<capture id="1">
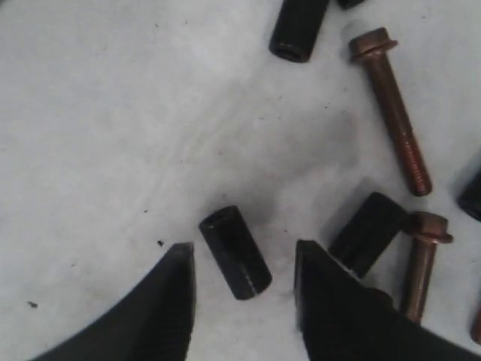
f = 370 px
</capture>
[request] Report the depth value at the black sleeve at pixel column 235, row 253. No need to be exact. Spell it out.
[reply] Thirteen centimetres
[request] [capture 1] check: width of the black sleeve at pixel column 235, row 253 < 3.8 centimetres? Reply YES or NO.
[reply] YES
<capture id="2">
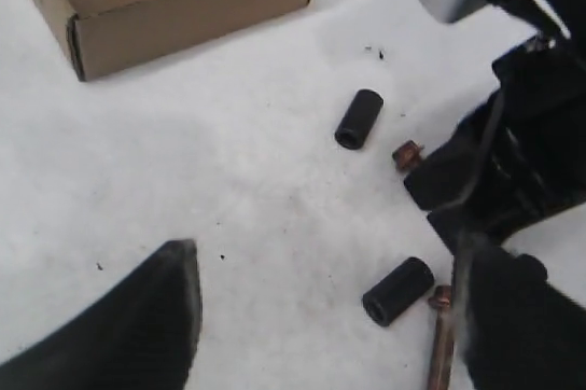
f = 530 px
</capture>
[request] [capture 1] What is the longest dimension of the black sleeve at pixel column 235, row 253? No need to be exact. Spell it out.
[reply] Three centimetres
